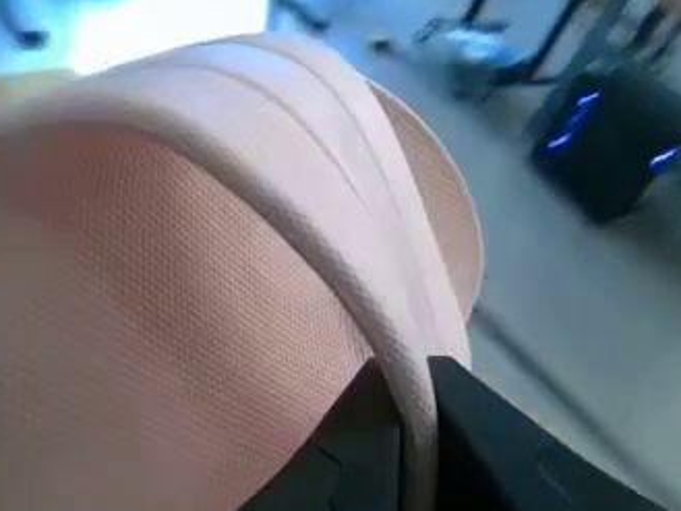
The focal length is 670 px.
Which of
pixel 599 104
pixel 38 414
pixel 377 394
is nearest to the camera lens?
pixel 377 394

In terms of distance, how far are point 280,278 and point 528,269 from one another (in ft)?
7.644

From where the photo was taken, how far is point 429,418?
8.6cm

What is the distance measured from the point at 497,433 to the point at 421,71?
3.332 m

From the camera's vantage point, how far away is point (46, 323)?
14.3 cm

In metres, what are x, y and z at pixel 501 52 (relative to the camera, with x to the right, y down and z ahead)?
(0.812, -1.016, 3.377)

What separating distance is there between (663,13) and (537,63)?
646 millimetres

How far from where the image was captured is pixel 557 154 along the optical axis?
2.839 metres

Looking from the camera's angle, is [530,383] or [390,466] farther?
[530,383]

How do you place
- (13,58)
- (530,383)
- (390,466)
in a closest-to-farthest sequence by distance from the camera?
(390,466), (530,383), (13,58)

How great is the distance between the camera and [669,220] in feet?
9.662

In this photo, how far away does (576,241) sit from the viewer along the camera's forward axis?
260.5 cm

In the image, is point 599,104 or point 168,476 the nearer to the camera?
point 168,476

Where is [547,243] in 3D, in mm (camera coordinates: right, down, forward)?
(789, -46, 2542)

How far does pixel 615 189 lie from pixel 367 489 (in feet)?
9.435

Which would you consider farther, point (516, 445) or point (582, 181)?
point (582, 181)

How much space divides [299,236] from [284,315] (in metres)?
0.071

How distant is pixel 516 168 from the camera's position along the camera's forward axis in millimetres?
2874

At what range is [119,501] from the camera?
14.4cm

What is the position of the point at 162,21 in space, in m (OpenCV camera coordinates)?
(-0.764, -1.005, 2.931)

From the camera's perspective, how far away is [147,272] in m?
0.148

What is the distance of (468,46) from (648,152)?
44.19 inches

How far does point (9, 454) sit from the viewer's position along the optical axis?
13.9 cm
